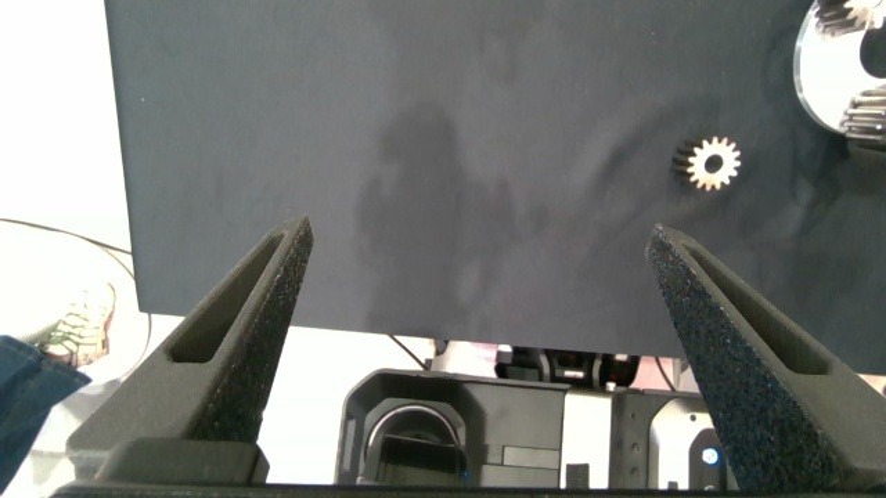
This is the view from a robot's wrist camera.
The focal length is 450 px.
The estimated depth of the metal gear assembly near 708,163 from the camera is 13.9 inches.
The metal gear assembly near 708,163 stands 1.0 inches high.
